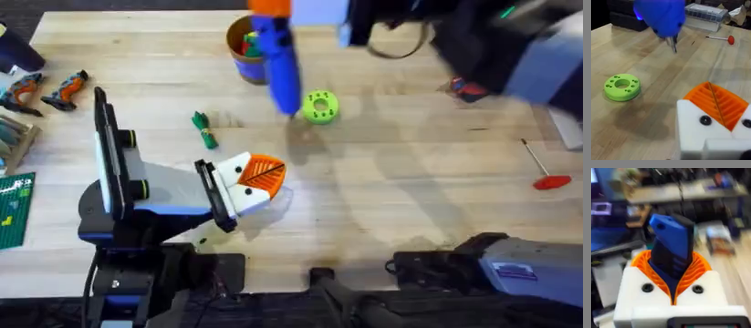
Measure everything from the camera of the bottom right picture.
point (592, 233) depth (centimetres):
111
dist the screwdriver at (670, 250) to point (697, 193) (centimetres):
219
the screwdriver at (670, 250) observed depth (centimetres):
15
